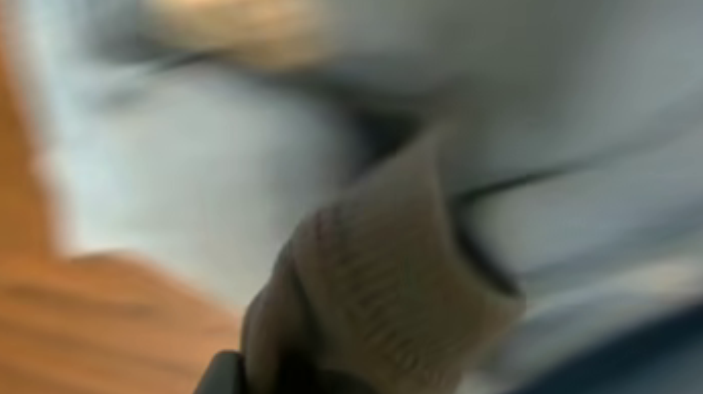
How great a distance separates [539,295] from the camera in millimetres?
179

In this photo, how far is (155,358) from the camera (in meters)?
0.209

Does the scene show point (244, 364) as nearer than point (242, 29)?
Yes

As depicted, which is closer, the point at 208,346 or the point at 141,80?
the point at 141,80

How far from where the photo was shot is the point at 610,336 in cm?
18.5

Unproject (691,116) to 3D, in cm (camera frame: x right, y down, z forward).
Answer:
(7.6, -1.9, 15.9)

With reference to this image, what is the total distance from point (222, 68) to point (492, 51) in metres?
0.067

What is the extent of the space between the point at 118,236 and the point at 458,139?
0.335 feet

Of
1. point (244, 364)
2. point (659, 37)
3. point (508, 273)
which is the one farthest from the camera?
point (508, 273)

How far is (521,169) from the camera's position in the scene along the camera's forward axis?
0.559 feet

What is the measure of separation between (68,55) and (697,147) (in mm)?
158

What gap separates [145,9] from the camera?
163 mm

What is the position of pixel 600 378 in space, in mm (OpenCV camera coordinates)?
(65, 48, 189)

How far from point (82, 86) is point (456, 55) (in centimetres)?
10.0

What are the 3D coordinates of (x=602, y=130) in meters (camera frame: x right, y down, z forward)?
(0.058, -0.016, 0.163)

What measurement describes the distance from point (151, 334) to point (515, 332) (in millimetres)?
108

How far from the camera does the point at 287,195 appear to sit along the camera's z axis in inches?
7.03

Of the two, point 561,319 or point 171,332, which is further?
point 171,332

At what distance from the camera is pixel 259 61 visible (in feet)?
0.548

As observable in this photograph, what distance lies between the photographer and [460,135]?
169mm

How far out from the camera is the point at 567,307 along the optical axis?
181 mm

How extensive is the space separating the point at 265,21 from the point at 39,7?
62 mm

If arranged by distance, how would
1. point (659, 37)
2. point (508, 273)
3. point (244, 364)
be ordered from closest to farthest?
point (244, 364)
point (659, 37)
point (508, 273)
